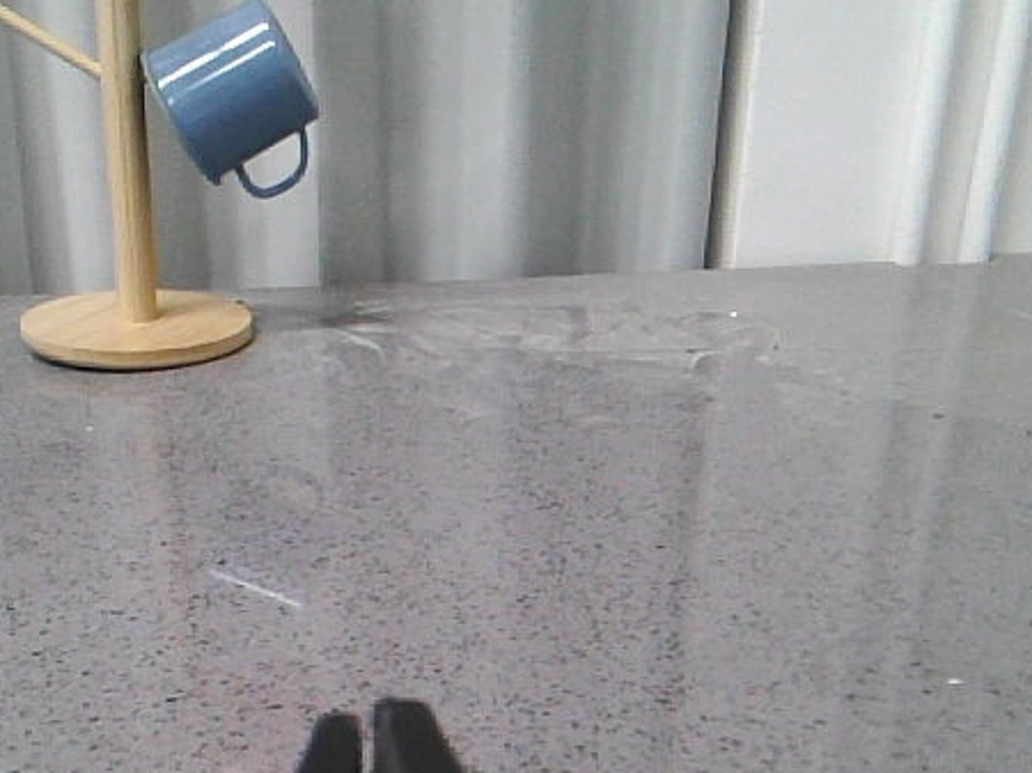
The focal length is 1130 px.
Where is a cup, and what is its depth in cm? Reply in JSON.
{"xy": [228, 83], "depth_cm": 54.7}
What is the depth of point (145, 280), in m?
0.623
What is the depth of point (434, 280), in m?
0.798
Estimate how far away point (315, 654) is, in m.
0.325
